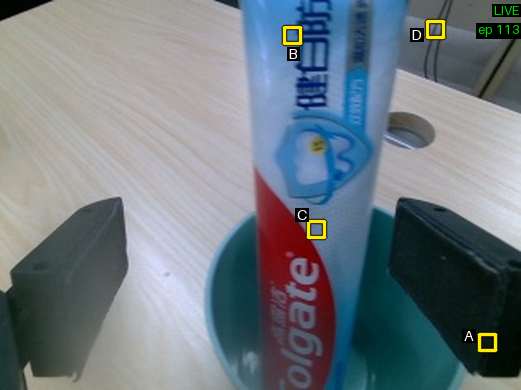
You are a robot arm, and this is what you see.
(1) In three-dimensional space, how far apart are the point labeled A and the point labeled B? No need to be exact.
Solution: 89 millimeters
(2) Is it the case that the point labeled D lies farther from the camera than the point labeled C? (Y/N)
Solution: Y
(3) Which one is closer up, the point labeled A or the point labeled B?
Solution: the point labeled A
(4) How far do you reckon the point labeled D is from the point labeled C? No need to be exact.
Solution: 1436 millimeters
